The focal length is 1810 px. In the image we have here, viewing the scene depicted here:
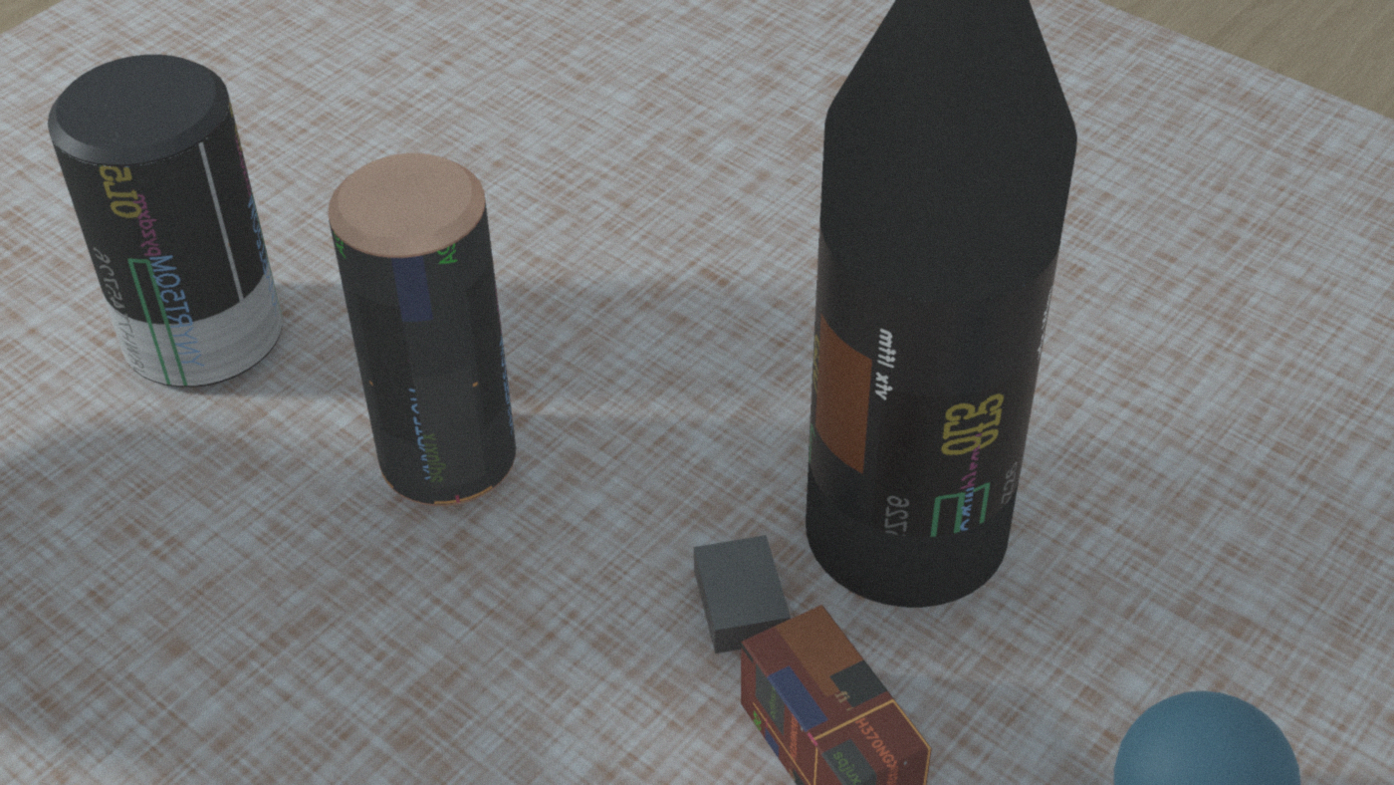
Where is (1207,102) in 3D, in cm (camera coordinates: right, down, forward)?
(24.3, -13.8, 86.1)

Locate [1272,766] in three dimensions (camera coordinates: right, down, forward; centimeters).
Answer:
(17.3, 11.3, 54.5)

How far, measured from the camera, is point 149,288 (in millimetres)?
691

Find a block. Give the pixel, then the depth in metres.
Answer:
(739, 590), 0.642 metres

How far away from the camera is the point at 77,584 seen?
0.665 m

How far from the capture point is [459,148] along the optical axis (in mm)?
842

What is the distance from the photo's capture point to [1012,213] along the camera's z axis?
0.524 meters

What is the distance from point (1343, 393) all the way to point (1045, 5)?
0.945 ft

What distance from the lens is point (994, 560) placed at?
65.5 centimetres

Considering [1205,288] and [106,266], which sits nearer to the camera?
[106,266]

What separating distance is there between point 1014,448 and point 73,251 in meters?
0.431

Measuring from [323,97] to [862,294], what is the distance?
40.6 centimetres

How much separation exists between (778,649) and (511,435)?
0.152m

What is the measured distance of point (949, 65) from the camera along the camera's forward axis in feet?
1.655

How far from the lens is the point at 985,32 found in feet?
1.642

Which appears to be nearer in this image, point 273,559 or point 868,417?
point 868,417

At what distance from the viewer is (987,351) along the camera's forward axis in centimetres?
56.3

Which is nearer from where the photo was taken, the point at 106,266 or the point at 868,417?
the point at 868,417
